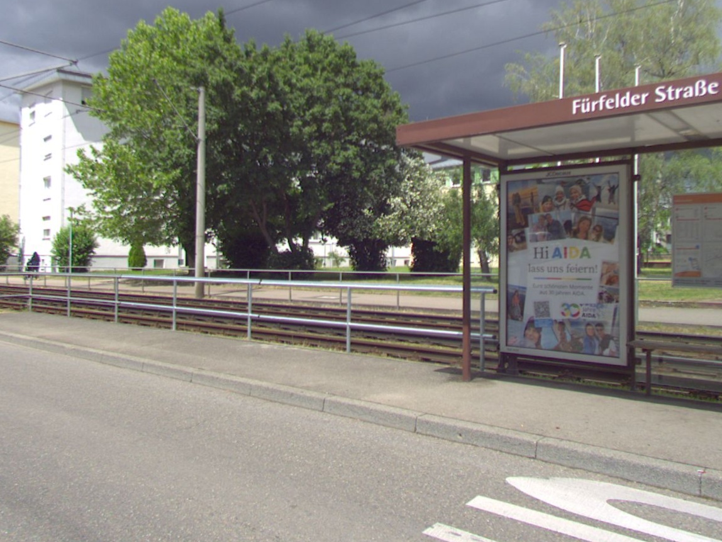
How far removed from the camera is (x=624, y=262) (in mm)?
6001

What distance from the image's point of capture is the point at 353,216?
27.7 m

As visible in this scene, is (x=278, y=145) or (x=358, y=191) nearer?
(x=278, y=145)

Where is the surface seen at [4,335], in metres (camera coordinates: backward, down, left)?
(-10.28, 1.04, 5.92)

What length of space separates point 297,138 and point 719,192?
2037 cm

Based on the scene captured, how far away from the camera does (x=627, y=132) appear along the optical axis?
19.1 ft

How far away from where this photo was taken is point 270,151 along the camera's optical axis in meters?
24.8

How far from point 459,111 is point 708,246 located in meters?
2.51

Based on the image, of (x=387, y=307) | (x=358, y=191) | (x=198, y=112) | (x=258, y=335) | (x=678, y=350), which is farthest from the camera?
(x=358, y=191)

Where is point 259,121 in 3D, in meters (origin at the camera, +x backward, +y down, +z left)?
(-24.80, -5.85, 4.09)

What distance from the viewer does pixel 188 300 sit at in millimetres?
22076

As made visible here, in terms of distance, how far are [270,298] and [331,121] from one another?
28.2ft

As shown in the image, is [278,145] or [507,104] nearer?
[507,104]

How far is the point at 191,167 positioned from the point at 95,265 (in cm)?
1871

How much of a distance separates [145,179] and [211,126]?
3.55m

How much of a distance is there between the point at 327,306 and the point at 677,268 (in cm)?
1331

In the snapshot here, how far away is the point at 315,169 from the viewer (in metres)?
27.6

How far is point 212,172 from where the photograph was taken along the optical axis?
25.6 m

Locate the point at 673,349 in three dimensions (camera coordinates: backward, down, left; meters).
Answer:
(-5.60, 0.66, -2.72)

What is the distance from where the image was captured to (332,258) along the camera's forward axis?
170 feet

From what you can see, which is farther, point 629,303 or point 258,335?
point 258,335

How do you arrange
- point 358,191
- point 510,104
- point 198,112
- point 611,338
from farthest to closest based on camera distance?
point 358,191, point 198,112, point 611,338, point 510,104

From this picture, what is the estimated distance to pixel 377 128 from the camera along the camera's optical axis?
25.9 meters
